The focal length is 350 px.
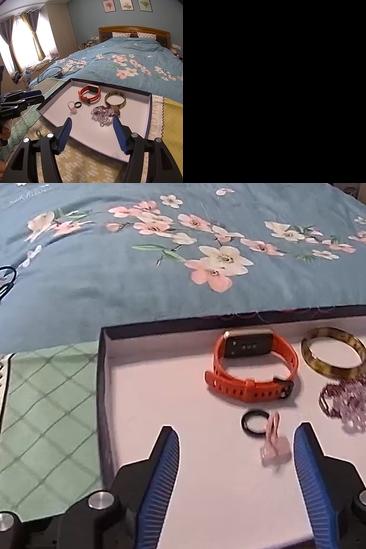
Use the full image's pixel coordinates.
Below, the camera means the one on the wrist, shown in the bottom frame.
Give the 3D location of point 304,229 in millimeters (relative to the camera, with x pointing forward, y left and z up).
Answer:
(814, -312, 358)

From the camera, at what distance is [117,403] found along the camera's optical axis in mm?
248

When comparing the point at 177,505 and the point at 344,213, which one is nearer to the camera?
the point at 177,505

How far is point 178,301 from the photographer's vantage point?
0.47 m

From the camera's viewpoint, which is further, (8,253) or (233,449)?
(8,253)

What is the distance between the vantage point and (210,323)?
28.0 cm

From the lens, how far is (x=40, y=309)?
0.43m

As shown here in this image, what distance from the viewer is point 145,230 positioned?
0.60 m

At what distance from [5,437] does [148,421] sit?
0.11m

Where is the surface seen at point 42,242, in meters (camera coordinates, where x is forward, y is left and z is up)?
(0.605, 0.281, 0.232)

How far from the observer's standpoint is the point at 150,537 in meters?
0.08

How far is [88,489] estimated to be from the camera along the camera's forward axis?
19.6cm

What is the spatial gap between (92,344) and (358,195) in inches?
109.32

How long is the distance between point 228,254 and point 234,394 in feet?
1.32

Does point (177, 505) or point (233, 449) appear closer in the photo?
point (177, 505)

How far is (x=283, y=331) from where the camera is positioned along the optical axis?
29.6 centimetres

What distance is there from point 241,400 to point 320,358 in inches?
3.56
